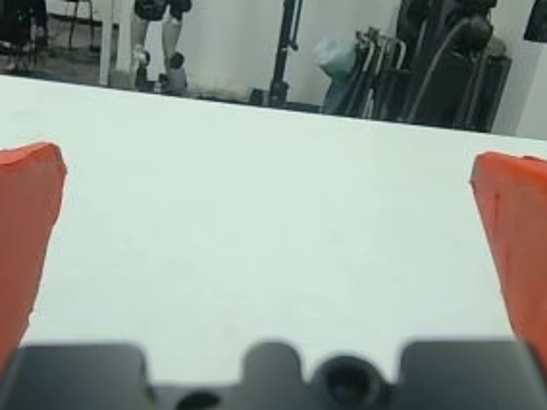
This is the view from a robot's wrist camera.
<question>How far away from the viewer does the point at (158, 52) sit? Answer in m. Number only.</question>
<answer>2.80</answer>
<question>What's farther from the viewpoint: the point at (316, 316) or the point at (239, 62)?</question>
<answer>point at (239, 62)</answer>
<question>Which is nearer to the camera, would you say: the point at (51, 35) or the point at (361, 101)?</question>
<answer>point at (361, 101)</answer>
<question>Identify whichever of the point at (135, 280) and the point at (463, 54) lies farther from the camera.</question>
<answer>point at (463, 54)</answer>
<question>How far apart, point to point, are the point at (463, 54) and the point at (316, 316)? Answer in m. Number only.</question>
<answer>1.50</answer>
